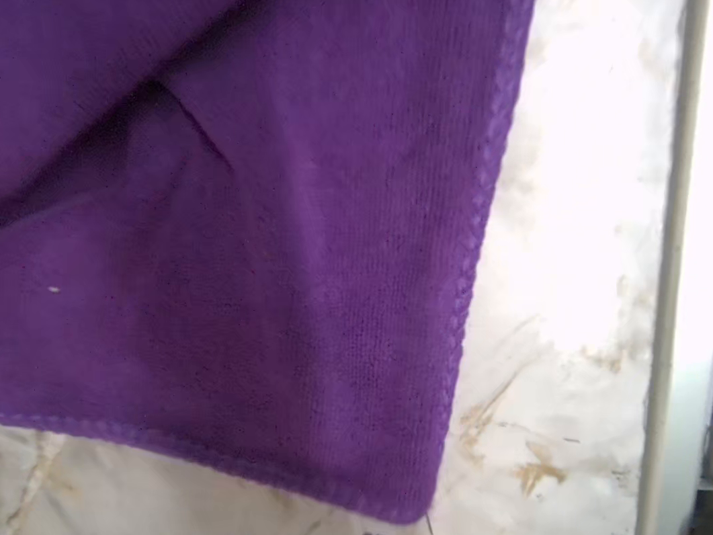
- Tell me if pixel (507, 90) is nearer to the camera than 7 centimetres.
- no
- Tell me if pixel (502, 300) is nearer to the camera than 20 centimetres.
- yes
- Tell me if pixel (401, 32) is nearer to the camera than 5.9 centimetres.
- no
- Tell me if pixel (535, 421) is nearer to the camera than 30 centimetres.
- yes
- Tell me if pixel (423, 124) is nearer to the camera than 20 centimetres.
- yes
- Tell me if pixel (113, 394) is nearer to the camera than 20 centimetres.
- yes
